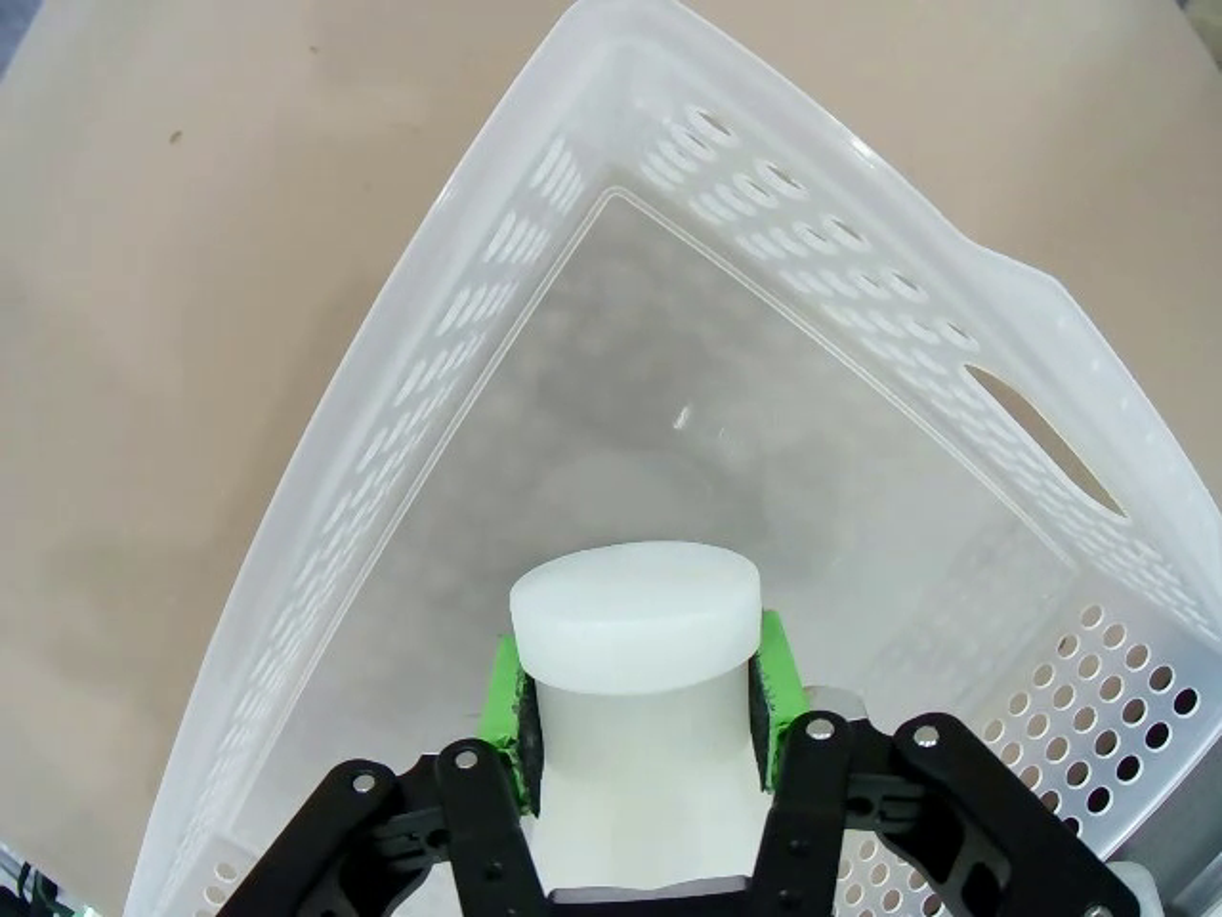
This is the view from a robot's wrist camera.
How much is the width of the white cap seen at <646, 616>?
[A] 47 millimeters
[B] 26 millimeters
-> A
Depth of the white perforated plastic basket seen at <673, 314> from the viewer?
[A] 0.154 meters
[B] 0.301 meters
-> A
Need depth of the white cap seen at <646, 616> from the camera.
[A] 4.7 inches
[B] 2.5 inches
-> A
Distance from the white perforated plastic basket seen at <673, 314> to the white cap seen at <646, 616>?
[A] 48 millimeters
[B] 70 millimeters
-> B
